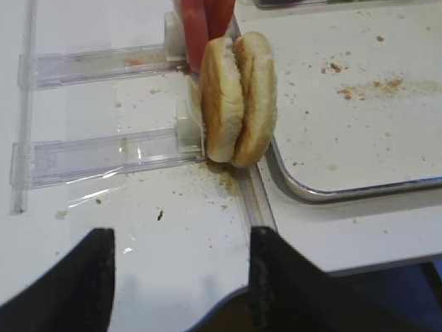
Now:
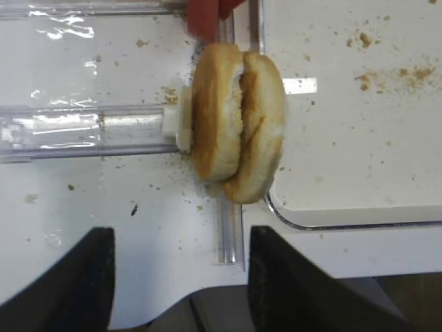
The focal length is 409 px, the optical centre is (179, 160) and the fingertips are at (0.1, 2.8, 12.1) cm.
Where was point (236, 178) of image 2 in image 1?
[243, 134]
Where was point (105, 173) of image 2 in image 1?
[129, 187]
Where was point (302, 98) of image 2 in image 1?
[296, 110]
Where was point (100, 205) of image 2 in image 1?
[127, 214]
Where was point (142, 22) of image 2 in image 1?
[153, 79]
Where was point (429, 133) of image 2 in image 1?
[421, 123]
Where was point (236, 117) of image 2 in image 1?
[233, 67]
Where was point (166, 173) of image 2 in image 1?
[186, 181]
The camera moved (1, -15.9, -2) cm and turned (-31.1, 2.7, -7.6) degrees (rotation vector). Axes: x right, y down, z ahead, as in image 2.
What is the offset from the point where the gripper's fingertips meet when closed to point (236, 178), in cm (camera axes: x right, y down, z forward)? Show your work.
In image 1: (243, 134)
Lens distortion: small
Without the rotation = (243, 134) rotated by (31.1, -2.7, 7.6) degrees = (254, -111)
Shift in y = -111 − 178 = -289 px
Pixels from centre = -111 − 160 = -271 px
Depth = (focal length × move down − pixels from centre × move ahead) / shift = (409 × (-15.9) − (-271) × (-2)) / (-289) = (-6503.1 − 542) / (-289) = -7045.1 / (-289) = 24.4 cm
Right of the camera = (x − centre x) × depth / focal length = (236 − 179) × 24.4 / 409 = 3.4 cm
Down from the camera = (y − centre y) × depth / focal length = (178 − 160) × 24.4 / 409 = 1.1 cm
Offset = (right, down, depth) − fingertips = (3.4, 1.1, 24.4) − (0.1, 2.8, 12.1) = (3.3, -1.7, 12.3) cm
Would closing now pinch that exact spot? no
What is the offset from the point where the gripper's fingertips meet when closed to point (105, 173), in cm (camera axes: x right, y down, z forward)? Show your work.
In image 1: (129, 187)
Lens distortion: small
Without the rotation = (129, 187) rotated by (31.1, -2.7, 7.6) degrees = (114, -61)
Shift in y = -61 − 173 = -234 px
Pixels from centre = -61 − 160 = -221 px
Depth = (focal length × move down − pixels from centre × move ahead) / shift = (409 × (-15.9) − (-221) × (-2)) / (-234) = (-6503.1 − 442) / (-234) = -6945.1 / (-234) = 29.7 cm
Right of the camera = (x − centre x) × depth / focal length = (105 − 179) × 29.7 / 409 = -5.4 cm
Down from the camera = (y − centre y) × depth / focal length = (173 − 160) × 29.7 / 409 = 0.9 cm
Offset = (right, down, depth) − fingertips = (-5.4, 0.9, 29.7) − (0.1, 2.8, 12.1) = (-5.5, -1.9, 17.6) cm
Would closing now pinch that exact spot? no
